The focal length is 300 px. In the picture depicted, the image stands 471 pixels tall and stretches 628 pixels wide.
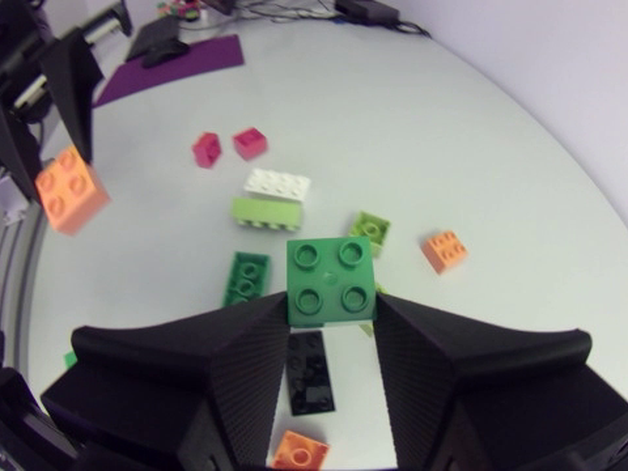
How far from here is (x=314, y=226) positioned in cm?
29.3

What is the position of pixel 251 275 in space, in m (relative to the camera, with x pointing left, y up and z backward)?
(0.053, -0.034, -0.250)

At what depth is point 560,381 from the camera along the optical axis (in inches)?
1.33

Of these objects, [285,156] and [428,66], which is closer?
[285,156]

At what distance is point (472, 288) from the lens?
253 mm

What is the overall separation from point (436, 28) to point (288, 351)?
0.902 metres

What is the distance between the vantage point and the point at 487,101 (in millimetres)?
469

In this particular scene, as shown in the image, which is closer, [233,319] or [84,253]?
[233,319]

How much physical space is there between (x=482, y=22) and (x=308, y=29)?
0.458 meters

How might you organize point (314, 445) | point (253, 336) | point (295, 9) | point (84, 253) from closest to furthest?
point (253, 336), point (314, 445), point (84, 253), point (295, 9)

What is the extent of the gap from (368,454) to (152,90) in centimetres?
64.7

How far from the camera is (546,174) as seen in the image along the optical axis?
0.352 meters

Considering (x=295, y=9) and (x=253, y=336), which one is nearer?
(x=253, y=336)

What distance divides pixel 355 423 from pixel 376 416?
0.055 ft

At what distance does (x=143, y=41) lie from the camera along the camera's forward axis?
66.1 cm

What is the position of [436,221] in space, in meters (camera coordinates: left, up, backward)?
(-0.129, 0.014, -0.298)

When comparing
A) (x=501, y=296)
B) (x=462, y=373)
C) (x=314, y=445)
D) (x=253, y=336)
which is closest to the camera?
(x=462, y=373)

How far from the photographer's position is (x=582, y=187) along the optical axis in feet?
1.119

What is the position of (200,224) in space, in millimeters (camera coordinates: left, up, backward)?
(117, 10, -293)

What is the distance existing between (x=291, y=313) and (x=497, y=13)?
75.0 centimetres

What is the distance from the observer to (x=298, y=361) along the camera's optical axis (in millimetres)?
201

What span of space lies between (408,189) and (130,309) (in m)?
0.320

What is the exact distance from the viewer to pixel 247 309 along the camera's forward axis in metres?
0.079
